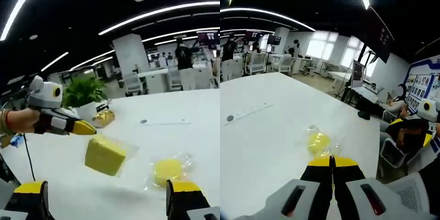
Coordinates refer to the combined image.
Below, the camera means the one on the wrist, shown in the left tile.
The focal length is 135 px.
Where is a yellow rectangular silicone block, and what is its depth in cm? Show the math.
Pixel: (105, 155)
Edge pixels: (87, 147), (121, 164)
Size in pixels = √((121 − 87)² + (164 − 147)²) = 38 px
Physical size ≈ 8.1 cm
Depth = focal length × physical size / size in pixels = 135 × 8.1 / 38 = 28.8 cm
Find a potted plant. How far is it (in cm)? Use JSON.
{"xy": [83, 90], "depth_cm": 89.4}
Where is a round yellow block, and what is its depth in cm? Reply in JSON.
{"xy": [168, 169], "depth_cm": 29.8}
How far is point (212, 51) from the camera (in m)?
2.127
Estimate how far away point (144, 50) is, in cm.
494.4
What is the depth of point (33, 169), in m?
0.567
